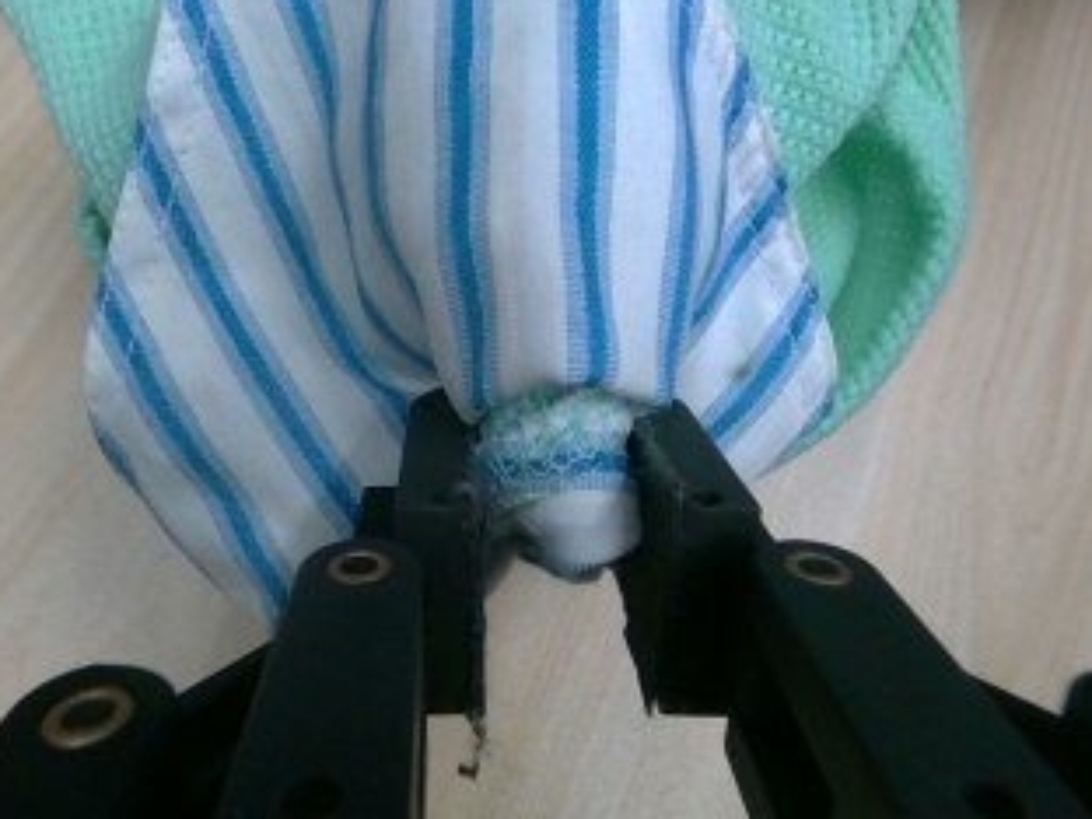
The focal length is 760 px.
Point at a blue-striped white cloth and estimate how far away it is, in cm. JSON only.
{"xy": [456, 197], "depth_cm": 8.1}
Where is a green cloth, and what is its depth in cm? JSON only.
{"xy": [848, 40], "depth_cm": 9.7}
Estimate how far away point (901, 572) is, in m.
0.167
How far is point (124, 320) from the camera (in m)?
0.096
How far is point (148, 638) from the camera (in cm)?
15.0
